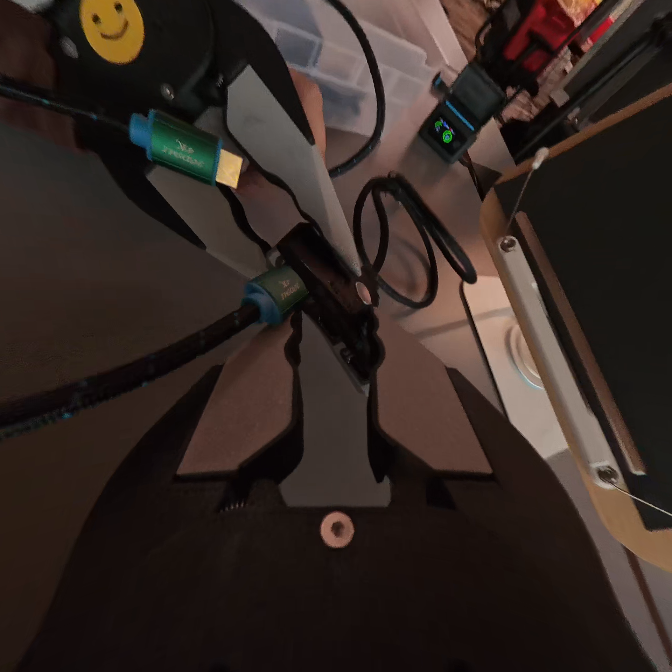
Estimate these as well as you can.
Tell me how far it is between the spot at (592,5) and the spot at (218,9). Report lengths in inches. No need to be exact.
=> About 126in.
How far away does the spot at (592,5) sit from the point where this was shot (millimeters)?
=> About 1865mm.
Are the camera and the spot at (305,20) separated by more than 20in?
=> No.
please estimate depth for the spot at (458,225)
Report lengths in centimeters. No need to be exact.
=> About 40cm.
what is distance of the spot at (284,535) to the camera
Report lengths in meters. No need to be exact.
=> About 0.05m.
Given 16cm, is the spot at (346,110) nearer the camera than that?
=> No.
